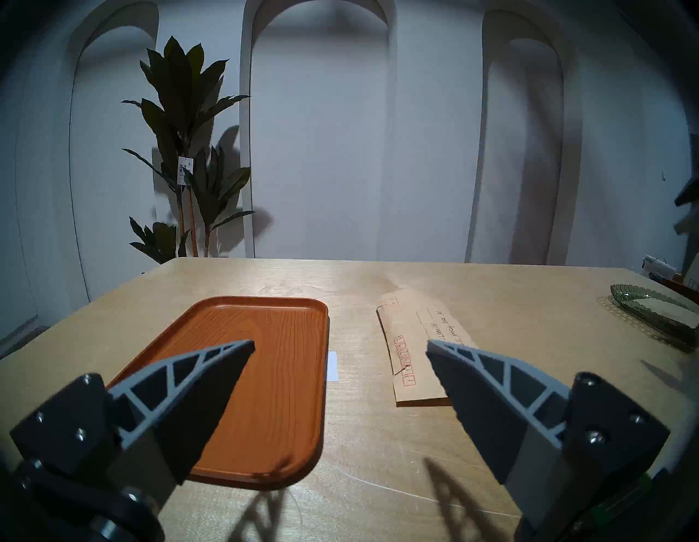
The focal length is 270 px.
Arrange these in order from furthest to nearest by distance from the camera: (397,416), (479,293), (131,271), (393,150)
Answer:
(131,271), (393,150), (479,293), (397,416)

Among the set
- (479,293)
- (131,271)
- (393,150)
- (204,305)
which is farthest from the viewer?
(131,271)

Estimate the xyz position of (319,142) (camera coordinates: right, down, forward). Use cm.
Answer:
(-14.5, -72.8, 148.3)

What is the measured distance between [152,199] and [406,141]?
152.2 cm

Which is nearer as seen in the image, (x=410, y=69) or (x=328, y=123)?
(x=410, y=69)

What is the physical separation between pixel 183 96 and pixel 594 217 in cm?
248.6

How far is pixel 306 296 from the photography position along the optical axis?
0.393 meters

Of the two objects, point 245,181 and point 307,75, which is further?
point 307,75

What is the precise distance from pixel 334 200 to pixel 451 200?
2.230 ft

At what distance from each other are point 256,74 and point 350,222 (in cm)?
100.1

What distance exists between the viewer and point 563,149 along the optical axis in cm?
157.1

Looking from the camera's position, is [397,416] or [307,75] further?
[307,75]

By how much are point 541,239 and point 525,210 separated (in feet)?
0.893

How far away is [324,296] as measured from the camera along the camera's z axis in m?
0.391

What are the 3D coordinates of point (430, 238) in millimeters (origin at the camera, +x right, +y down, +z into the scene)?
(499, -179, 1526)

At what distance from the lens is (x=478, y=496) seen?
0.125 meters

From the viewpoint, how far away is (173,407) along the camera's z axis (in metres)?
0.062

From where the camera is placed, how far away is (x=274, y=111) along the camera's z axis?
4.654ft

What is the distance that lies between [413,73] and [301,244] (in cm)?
112.8

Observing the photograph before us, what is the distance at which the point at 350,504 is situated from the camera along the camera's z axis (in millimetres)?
125

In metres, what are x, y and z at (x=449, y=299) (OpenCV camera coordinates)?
(0.159, 0.045, 0.396)

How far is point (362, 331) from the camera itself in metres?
0.301

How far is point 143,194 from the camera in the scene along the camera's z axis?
146.1 centimetres
